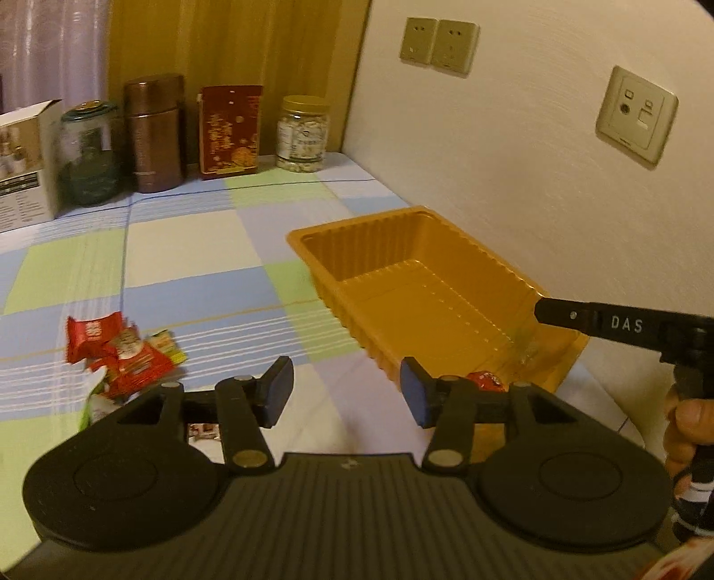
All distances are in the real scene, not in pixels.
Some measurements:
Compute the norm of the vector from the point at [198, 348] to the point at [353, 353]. 5.7 inches
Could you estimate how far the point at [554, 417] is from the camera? 2.9 inches
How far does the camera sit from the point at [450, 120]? 17.9 inches
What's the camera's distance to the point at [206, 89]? 16.9 inches
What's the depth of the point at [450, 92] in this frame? 17.3 inches
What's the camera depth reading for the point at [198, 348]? 11.1 inches
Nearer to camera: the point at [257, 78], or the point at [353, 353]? the point at [353, 353]
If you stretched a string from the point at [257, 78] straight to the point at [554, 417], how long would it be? 26.5 inches
